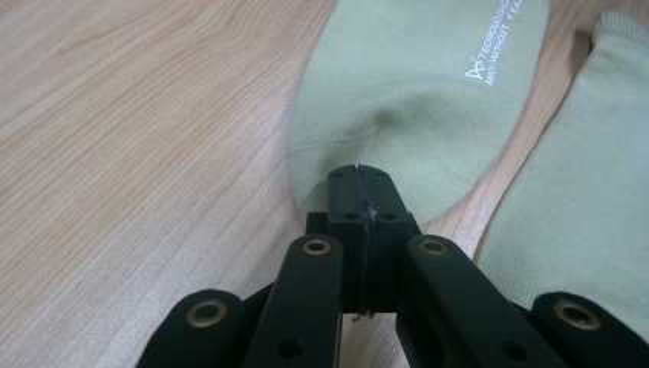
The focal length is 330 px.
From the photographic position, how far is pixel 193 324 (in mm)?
56

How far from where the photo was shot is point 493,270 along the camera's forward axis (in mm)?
103

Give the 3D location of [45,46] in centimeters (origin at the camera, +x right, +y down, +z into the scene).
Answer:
(-12.0, -5.9, 14.2)

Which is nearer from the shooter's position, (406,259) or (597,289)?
(406,259)

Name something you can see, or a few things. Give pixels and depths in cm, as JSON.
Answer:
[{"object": "flat sock", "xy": [582, 207], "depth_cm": 11.2}]

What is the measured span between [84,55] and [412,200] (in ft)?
0.482

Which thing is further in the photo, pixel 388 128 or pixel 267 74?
pixel 267 74

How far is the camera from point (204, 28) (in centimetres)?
14.7

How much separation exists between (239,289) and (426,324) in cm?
6.0

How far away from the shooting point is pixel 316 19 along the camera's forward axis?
0.488 feet

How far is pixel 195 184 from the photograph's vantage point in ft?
0.382

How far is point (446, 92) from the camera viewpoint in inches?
4.38

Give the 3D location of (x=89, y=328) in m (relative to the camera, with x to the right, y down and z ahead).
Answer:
(-0.069, 0.043, 0.098)

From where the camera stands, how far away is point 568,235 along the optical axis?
10.8 centimetres

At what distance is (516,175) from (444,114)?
37 mm

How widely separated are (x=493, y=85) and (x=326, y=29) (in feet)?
0.228

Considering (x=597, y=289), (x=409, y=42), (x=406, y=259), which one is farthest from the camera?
(x=409, y=42)

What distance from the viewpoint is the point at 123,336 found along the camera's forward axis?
0.097 meters
